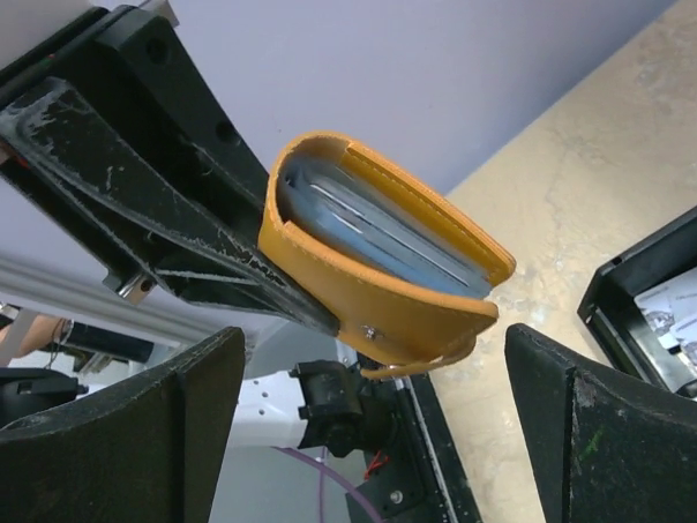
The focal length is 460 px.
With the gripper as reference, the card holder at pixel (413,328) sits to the right.
